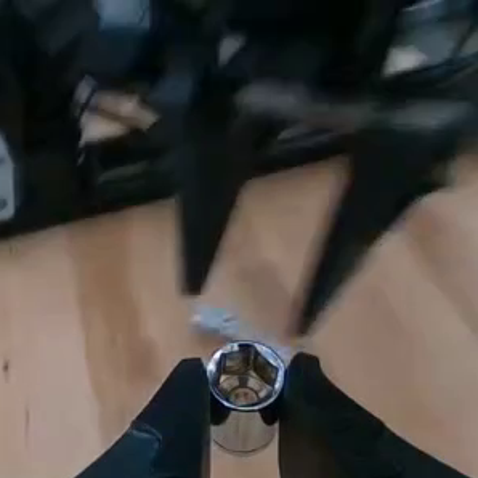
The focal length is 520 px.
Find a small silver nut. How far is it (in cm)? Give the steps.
Location: (244, 366)
Endpoints: (246, 342), (246, 453)
Size in pixels = 453 - 342 = 111 px
Physical size ≈ 2.3 cm
Distance = focal length * physical size / size in pixels = 520 * 2.3 / 111 = 10.8 cm
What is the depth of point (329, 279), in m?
0.18
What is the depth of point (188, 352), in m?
0.30
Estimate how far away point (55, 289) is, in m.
0.34
